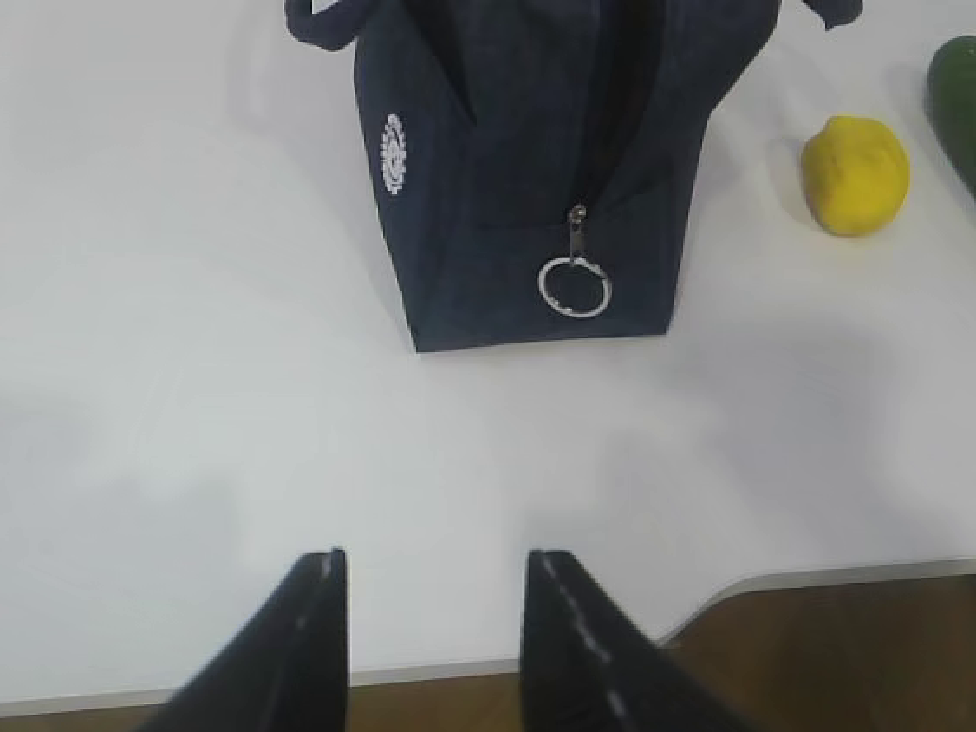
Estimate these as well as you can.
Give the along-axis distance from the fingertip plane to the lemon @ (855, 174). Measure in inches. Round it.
13in
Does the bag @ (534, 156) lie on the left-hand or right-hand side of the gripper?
right
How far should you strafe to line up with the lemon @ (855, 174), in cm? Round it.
21cm right
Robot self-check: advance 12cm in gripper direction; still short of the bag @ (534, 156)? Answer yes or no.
yes
